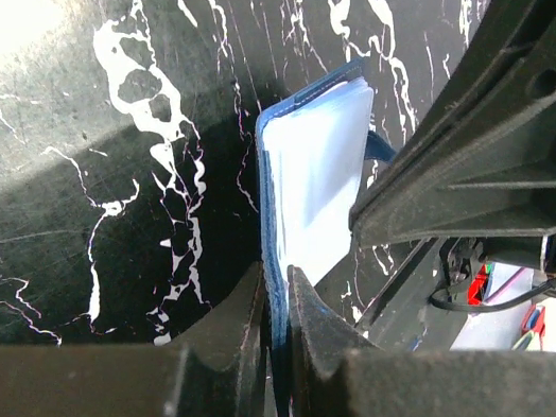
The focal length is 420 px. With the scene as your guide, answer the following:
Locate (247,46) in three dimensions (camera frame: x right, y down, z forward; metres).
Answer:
(-0.013, -0.069, 0.180)

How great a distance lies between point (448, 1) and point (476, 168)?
0.769ft

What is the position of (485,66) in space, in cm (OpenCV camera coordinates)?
(7.2, -4.9, 14.3)

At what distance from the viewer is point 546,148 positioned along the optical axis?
0.15 meters

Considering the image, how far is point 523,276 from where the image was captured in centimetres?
54.3

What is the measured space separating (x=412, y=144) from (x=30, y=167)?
5.03 inches

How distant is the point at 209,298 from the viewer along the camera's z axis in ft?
0.59

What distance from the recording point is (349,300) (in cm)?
26.3

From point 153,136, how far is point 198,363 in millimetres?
126

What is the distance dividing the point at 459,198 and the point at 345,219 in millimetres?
63

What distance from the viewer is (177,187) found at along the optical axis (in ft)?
0.53

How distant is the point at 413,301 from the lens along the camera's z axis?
1.115 feet

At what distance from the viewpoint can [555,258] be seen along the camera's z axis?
36.8 cm

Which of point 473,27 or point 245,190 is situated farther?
point 473,27

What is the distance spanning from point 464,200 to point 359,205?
0.04 m

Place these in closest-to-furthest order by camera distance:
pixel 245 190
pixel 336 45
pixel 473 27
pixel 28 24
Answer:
pixel 28 24
pixel 245 190
pixel 336 45
pixel 473 27

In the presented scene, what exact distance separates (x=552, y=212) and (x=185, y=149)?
0.14 meters

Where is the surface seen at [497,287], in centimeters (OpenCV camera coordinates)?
(26.5, 9.5, 49.2)

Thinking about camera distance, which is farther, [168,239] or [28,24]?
[168,239]

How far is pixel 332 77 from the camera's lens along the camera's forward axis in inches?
7.27

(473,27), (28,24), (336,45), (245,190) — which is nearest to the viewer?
(28,24)

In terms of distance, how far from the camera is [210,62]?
0.17m
